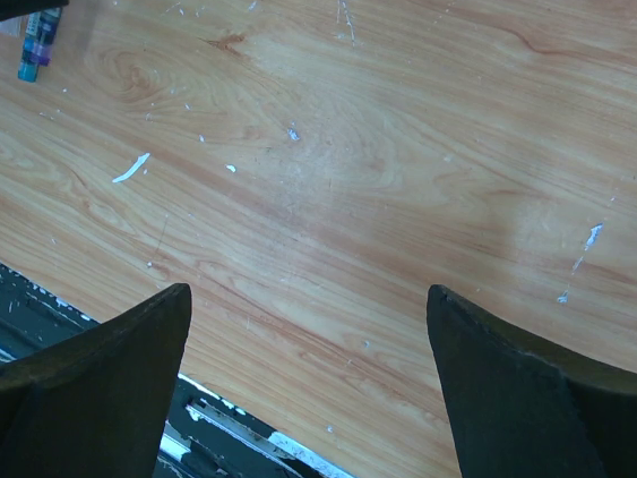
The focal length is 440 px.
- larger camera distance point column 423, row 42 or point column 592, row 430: point column 423, row 42
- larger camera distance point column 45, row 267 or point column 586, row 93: point column 45, row 267
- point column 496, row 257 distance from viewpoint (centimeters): 22.1
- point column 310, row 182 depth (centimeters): 24.4
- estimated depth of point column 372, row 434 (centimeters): 25.2
